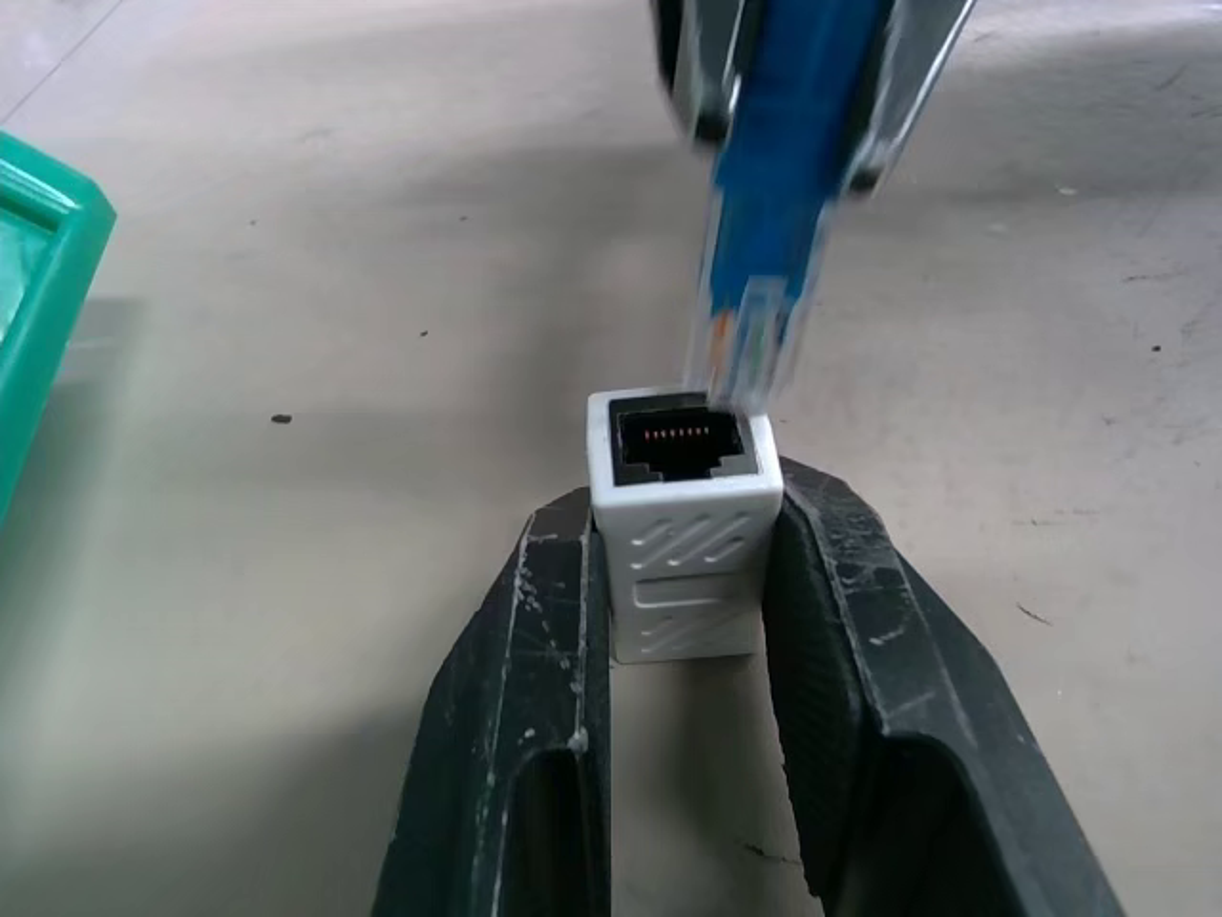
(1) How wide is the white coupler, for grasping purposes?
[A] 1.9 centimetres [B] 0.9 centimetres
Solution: [A]
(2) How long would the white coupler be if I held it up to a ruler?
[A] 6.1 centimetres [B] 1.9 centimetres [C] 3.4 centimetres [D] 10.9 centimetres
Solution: [C]
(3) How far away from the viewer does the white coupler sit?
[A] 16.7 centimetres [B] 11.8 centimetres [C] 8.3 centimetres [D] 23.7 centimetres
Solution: [C]
